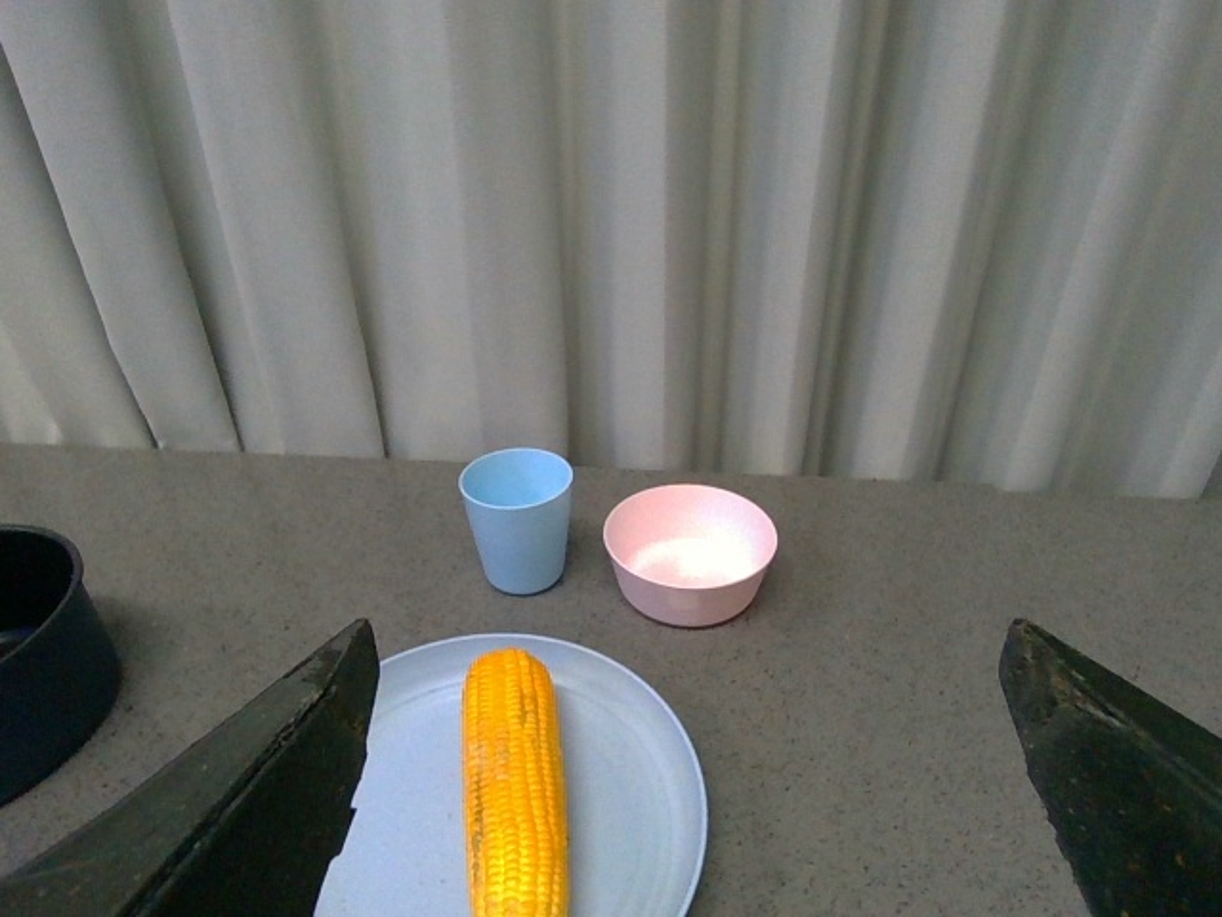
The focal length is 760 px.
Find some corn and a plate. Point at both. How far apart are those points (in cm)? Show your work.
Corn: at (510, 721), depth ≈ 37.0 cm
Plate: at (638, 807), depth ≈ 38.0 cm
Gap in the image plane ≈ 7.8 cm
Depth gap = 38.0 - 37.0 = 1.0 cm
Straight-line distance = √(gap in the image plane² + depth gap²) = √(7.8² + 1.0²) = 7.9 cm
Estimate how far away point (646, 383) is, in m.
0.656
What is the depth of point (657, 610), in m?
0.500
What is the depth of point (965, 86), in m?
0.522
